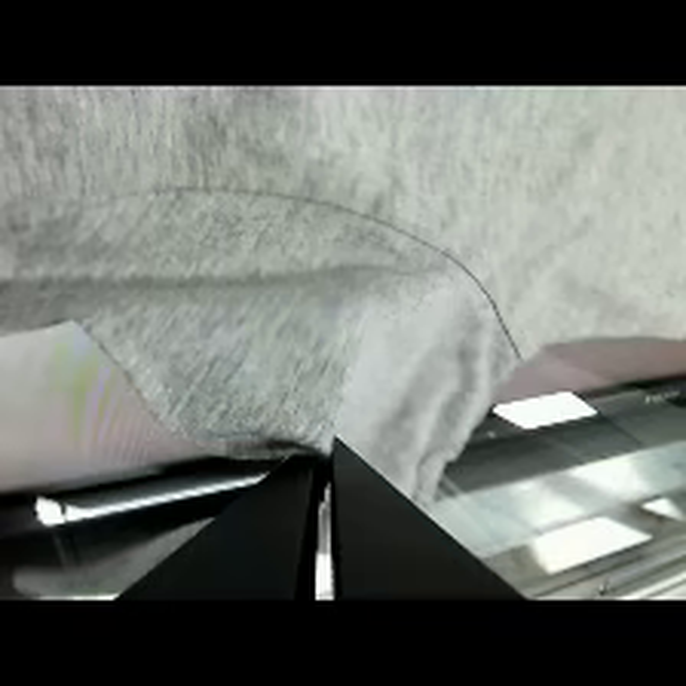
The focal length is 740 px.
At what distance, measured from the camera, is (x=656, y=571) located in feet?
1.46
